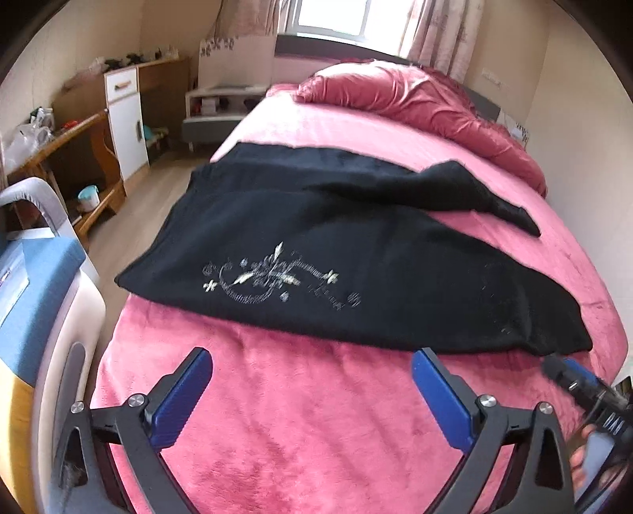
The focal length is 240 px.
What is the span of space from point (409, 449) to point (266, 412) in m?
0.129

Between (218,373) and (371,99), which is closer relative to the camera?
(218,373)

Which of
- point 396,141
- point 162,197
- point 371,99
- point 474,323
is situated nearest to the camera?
point 474,323

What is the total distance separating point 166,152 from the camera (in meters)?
1.430

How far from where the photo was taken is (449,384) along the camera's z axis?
0.076 metres

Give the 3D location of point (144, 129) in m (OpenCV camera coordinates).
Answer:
(-1.160, -1.013, 1.164)

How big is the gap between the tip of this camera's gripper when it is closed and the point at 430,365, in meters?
0.066

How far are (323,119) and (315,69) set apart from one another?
3.409ft

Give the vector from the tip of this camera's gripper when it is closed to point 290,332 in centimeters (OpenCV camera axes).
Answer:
(-1.8, 1.8, 8.3)

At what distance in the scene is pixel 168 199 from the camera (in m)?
1.070

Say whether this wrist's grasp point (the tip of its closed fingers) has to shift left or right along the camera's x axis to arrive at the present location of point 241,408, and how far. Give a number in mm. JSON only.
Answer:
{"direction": "left", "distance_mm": 56}

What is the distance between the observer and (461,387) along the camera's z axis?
0.073 meters

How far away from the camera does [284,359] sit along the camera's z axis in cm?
20.2

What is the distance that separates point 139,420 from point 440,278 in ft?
1.021

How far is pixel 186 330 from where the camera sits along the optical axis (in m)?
0.203

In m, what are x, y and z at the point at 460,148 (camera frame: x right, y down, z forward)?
(0.703, -0.594, 0.867)

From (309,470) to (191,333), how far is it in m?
0.159

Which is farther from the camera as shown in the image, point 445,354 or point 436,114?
point 436,114

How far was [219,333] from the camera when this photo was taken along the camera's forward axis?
0.208 m

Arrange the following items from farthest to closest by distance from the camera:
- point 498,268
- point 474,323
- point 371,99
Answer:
point 371,99, point 498,268, point 474,323

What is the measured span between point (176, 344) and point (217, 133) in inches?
60.94

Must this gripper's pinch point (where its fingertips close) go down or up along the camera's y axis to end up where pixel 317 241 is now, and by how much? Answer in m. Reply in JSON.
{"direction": "up", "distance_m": 0.072}

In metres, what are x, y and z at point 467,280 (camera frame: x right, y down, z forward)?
(0.209, 0.009, 0.277)

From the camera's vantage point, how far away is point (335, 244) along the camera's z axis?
0.278 meters

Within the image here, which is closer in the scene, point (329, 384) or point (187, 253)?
point (329, 384)

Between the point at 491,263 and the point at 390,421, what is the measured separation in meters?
0.293

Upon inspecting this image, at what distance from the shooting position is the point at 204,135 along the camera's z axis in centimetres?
128.9
